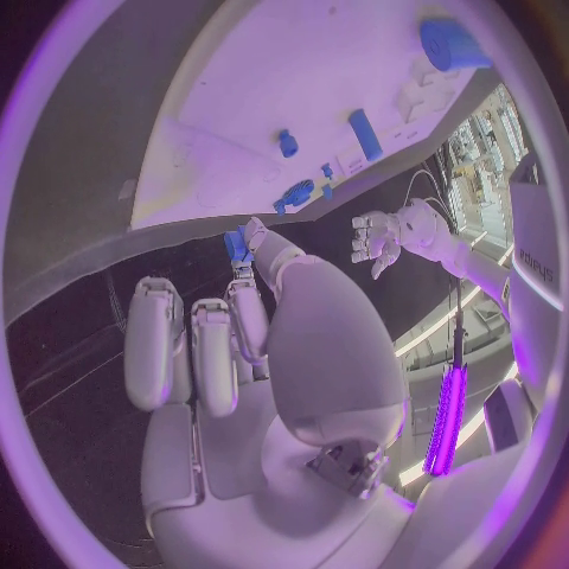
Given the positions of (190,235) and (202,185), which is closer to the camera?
(202,185)

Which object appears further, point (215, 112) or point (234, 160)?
point (234, 160)

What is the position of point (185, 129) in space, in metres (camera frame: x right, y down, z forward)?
(-0.059, -0.078, 0.072)

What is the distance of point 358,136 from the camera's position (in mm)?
112

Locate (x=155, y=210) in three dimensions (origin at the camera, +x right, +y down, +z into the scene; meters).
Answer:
(-0.120, -0.057, 0.122)

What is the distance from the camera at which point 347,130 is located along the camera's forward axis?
0.130 m

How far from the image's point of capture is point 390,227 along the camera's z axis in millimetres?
313

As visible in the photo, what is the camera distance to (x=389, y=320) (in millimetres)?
1094

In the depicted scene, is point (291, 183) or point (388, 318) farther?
point (388, 318)

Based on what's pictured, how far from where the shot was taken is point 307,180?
0.248 metres

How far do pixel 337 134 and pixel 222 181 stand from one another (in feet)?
0.423

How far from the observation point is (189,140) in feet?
0.267

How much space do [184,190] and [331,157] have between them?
0.190 m

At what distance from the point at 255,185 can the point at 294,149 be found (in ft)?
0.337

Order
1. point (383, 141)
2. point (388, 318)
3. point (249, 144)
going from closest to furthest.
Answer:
point (249, 144) < point (383, 141) < point (388, 318)

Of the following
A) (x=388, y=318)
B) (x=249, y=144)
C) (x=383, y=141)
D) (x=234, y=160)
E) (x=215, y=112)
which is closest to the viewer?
(x=215, y=112)

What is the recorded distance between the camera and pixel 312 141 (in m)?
0.134

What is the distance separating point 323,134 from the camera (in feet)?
0.416

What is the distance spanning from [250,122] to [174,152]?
5.5 cm

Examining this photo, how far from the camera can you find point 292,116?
0.091m

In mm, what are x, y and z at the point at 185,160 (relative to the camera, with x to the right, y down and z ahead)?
(-72, -76, 95)

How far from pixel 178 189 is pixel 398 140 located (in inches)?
13.93

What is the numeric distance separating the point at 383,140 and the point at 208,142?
264 millimetres
